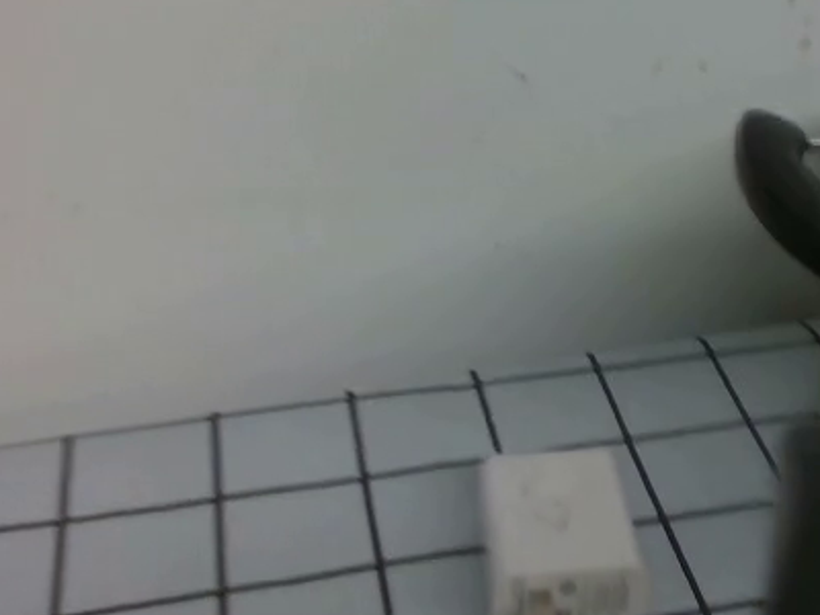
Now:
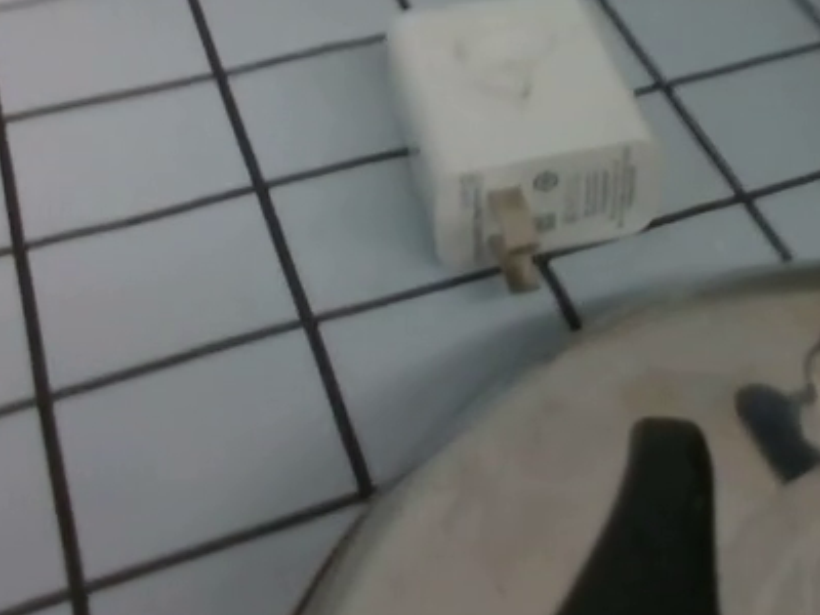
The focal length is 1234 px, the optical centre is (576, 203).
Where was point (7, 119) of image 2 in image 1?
[224, 498]
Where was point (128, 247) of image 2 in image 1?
[291, 599]
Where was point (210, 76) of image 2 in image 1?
[358, 479]
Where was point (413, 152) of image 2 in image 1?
[486, 552]
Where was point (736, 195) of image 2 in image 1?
[700, 609]
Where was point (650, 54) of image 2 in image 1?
[658, 495]
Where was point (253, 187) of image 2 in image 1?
[375, 565]
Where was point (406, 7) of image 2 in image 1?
[496, 443]
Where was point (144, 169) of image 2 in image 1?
[307, 543]
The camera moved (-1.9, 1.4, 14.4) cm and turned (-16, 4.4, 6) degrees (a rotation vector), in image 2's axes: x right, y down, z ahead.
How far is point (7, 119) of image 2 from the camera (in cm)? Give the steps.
Same point in image 1: (224, 498)
Lens distortion: small
Corrected for the turn = (224, 498) rotated by (16, -4.4, -6) degrees = (146, 191)
Disparity in x = 146 - 7 = 139 px
Pixels from centre = 146 - 576 = -430 px
Depth = (focal length * move right - pixels from centre * move ahead) / disparity = (1234 * (-1.9) - (-430) * 14.4) / 139 = (-2344.6 - (-6192)) / 139 = 3847.4 / 139 = 27.7 cm
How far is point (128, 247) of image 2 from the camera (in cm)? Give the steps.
Same point in image 1: (291, 599)
Lens distortion: small
Corrected for the turn = (291, 599) rotated by (16, -4.4, -6) degrees = (230, 277)
Disparity in x = 230 - 128 = 102 px
Pixels from centre = 230 - 576 = -346 px
Depth = (focal length * move right - pixels from centre * move ahead) / disparity = (1234 * (-1.9) - (-346) * 14.4) / 102 = (-2344.6 - (-4982.4)) / 102 = 2637.8 / 102 = 25.9 cm
